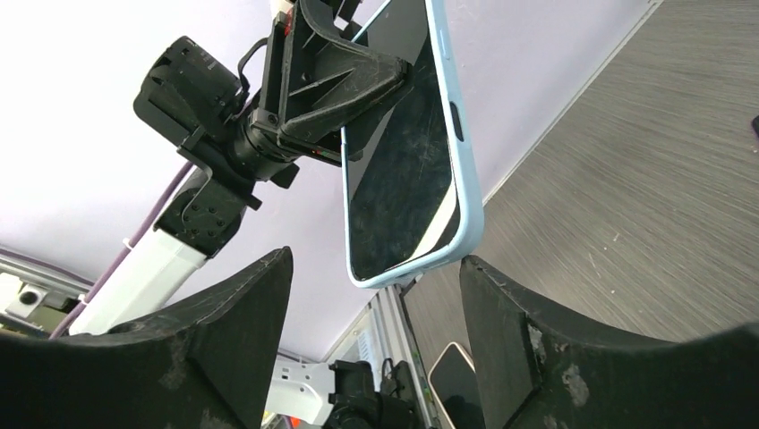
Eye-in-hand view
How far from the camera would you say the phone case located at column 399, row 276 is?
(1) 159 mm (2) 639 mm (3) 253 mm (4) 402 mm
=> (1)
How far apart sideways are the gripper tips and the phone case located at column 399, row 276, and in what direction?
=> Right by 10 mm
